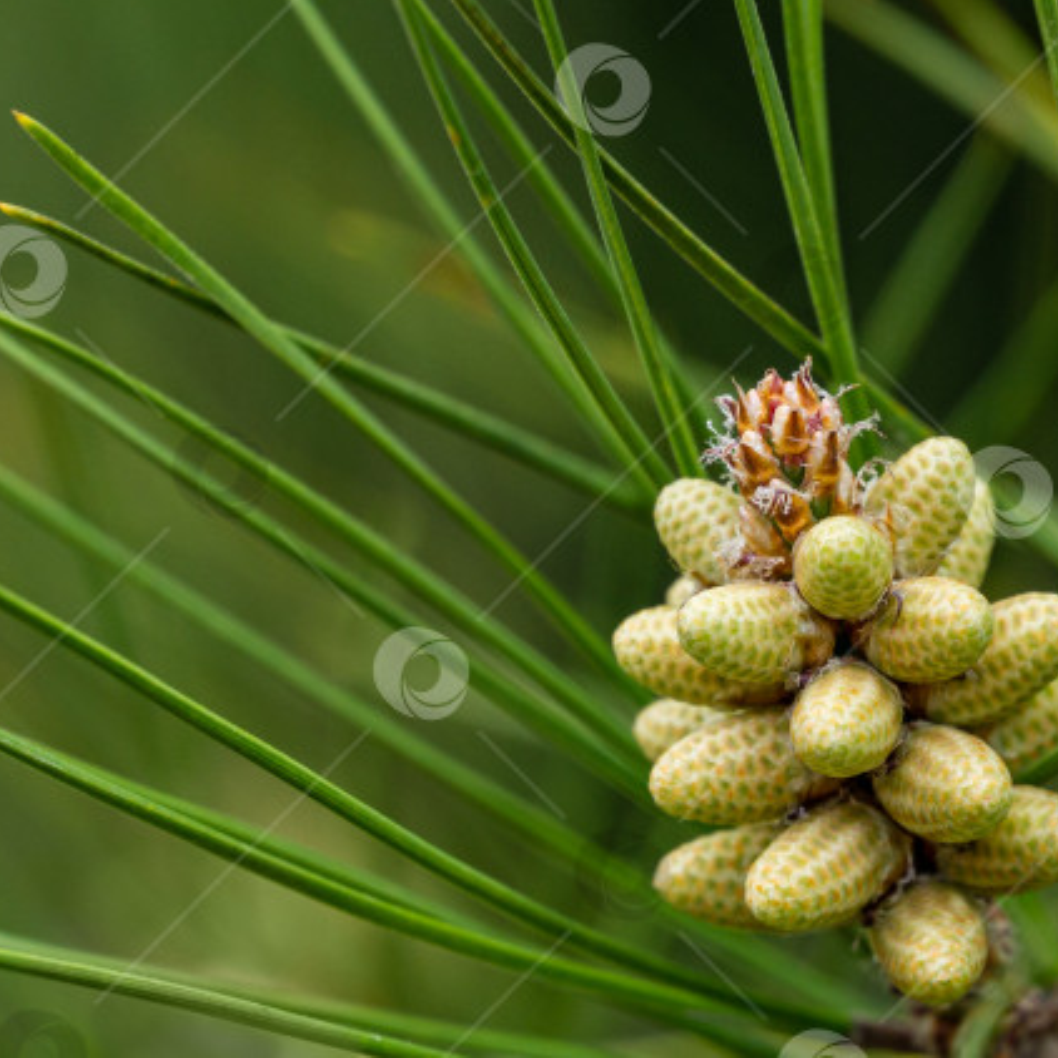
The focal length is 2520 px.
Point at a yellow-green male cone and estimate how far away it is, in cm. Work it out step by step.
Location: (826, 868)
Opposite edges: (748, 908), (901, 831)
Apparent span = √((901 - 748)² + (908 - 831)²) = 171 px
Real span ≈ 1.3 cm
Depth = focal length × real span / apparent span = 2520 × 1.3 / 171 = 19.2 cm
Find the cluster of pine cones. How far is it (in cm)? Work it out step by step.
Location: (856, 695)
Opposite edges: (760, 384), (951, 1001)
Apparent span = √((951 - 760)² + (1001 - 384)²) = 646 px
Real span ≈ 4.9 cm
Depth = focal length × real span / apparent span = 2520 × 4.9 / 646 = 19.1 cm
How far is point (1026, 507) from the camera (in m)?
0.223
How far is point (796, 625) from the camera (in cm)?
19.0
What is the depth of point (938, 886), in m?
0.198
